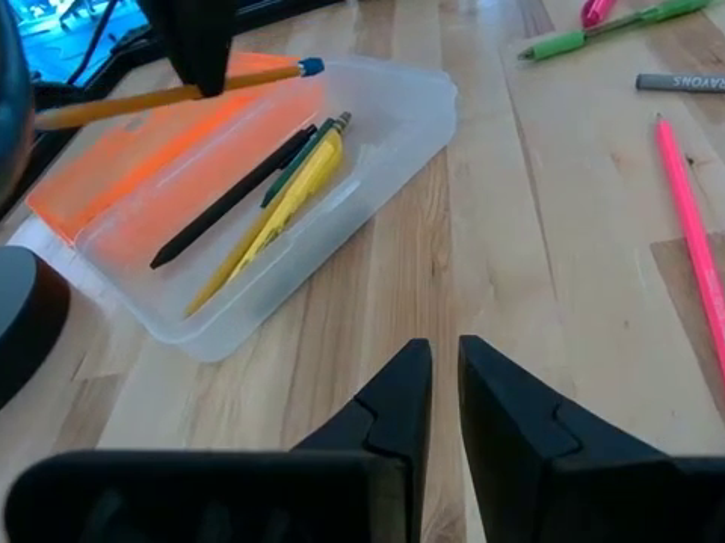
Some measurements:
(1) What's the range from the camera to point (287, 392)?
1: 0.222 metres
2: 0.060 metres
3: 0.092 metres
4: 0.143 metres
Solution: 1: 0.222 metres
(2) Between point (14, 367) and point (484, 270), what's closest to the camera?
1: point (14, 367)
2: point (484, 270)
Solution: 2: point (484, 270)
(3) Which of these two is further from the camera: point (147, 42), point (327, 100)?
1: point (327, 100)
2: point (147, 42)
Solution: 2: point (147, 42)
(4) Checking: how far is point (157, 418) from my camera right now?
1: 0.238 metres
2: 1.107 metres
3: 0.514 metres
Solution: 1: 0.238 metres
